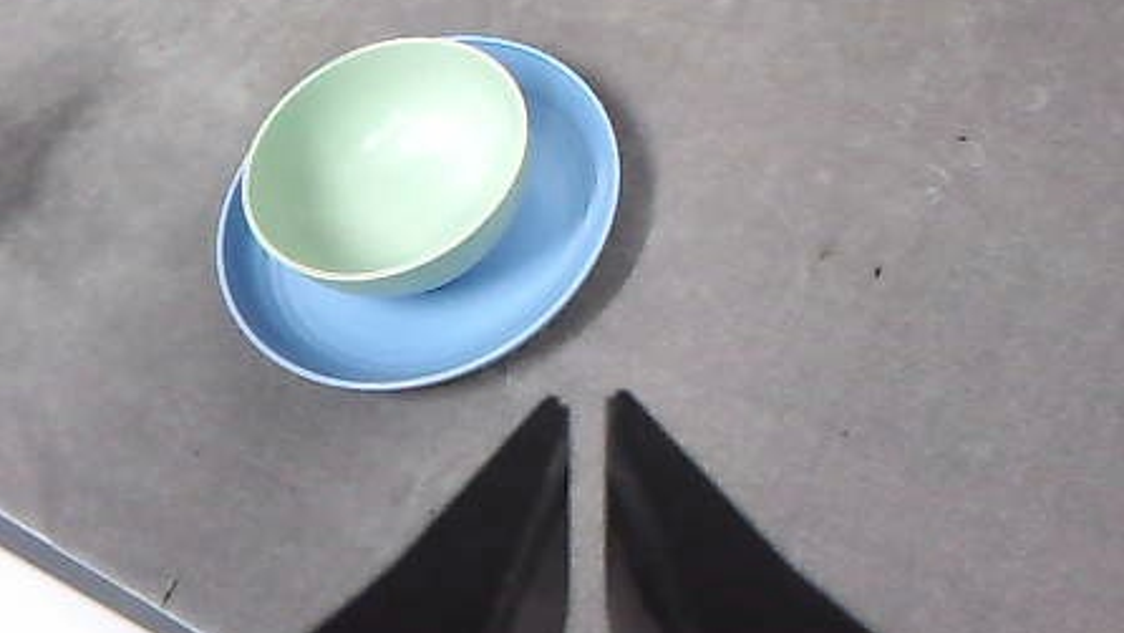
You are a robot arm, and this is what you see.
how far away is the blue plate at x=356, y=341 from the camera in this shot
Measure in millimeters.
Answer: About 527 millimeters.
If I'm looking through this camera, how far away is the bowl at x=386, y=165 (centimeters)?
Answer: Its depth is about 56.9 centimeters.
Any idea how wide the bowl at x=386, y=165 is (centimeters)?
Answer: 13.1 centimeters, roughly.
